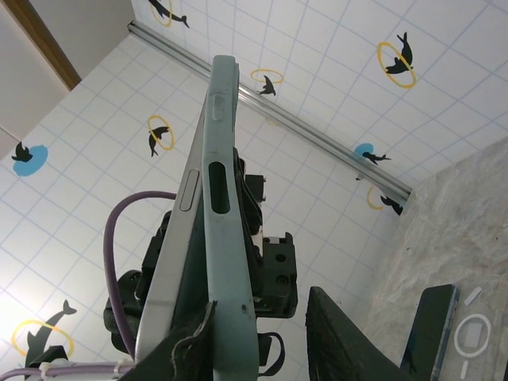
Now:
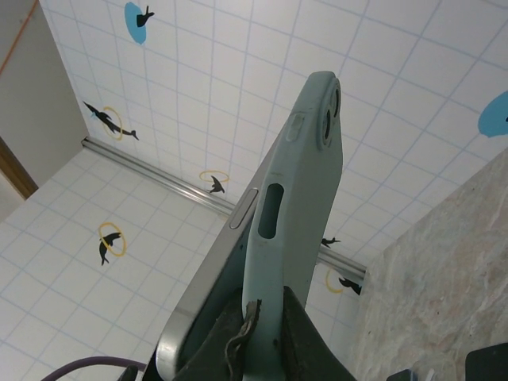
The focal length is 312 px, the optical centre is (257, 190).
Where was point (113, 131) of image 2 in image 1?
[161, 15]
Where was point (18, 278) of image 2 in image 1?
[77, 160]
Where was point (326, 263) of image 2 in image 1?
[370, 180]
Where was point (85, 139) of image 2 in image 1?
[131, 23]
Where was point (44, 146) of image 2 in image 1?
[84, 31]
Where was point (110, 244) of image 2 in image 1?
[159, 137]
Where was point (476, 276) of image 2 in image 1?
out of view
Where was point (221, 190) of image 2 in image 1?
[273, 92]
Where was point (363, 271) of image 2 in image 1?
[408, 192]
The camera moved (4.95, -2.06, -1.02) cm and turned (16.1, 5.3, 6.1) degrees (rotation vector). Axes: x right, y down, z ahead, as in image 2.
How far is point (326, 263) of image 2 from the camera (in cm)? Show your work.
Same point in image 1: (370, 180)
Lens distortion: small
Without the rotation = (370, 180) rotated by (-16.1, -5.3, -6.1) degrees = (344, 258)
Parallax in x = 344 - 326 = 18 px
Pixels from centre = 344 - 257 = 87 px
Depth = (focal length × move right - pixels from centre × move ahead) / parallax = (312 × 4.95 - 87 × (-1.02)) / 18 = (1544.4 - (-88.74)) / 18 = 1633.14 / 18 = 90.7 cm
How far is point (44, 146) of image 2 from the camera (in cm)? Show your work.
Same point in image 1: (84, 31)
Lens distortion: small
Without the rotation = (84, 31) rotated by (-16.1, -5.3, -6.1) degrees = (51, 143)
Parallax in x = 51 - 44 = 7 px, too small to triangulate
Depth ≈ 194.3 cm
